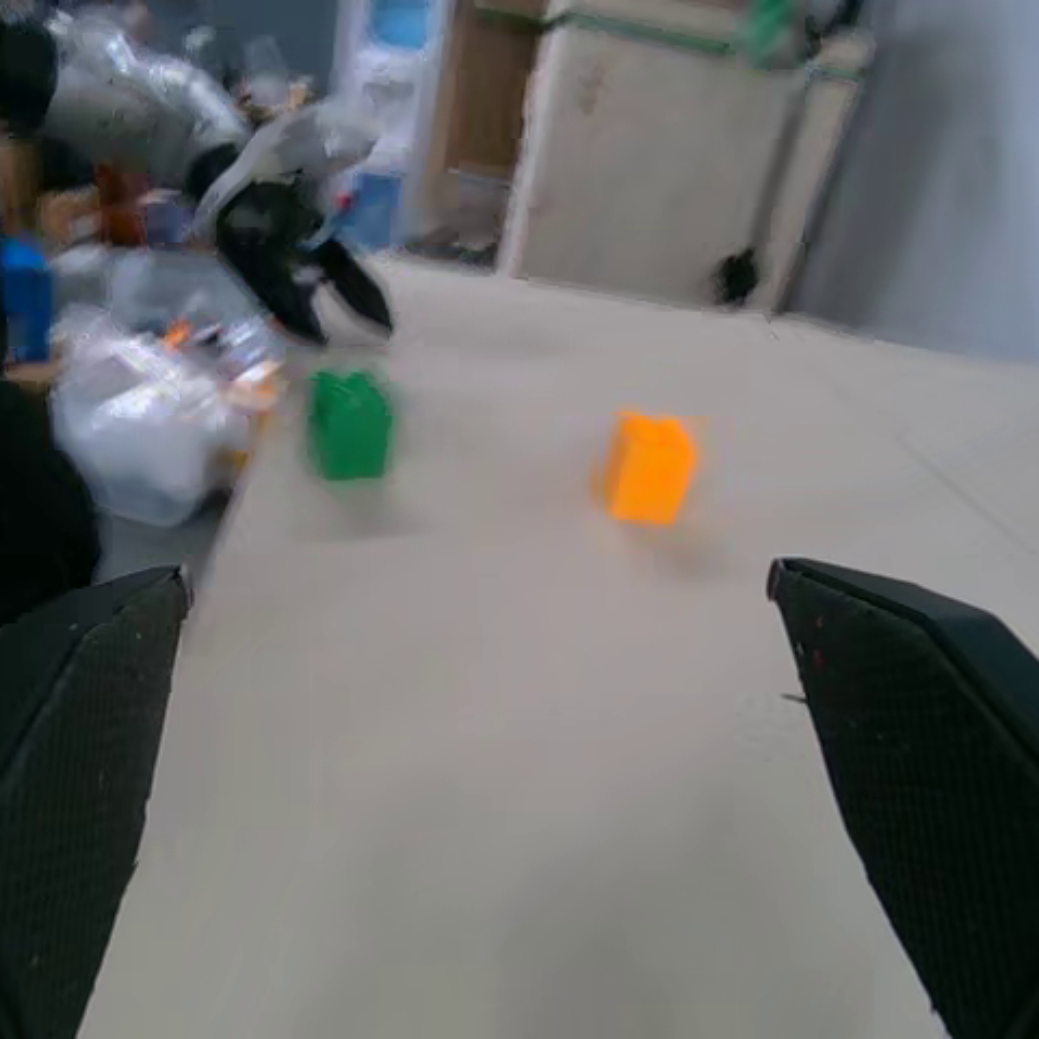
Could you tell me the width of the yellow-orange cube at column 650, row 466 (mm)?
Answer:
Around 40 millimetres across.
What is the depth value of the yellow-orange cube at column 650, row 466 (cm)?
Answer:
The depth is 37.3 centimetres.
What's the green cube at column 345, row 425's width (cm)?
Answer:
Maybe 4.0 centimetres.
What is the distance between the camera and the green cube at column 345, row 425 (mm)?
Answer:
Depth: 363 millimetres.
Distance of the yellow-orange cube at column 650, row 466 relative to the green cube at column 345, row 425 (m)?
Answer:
Around 0.133 metres.
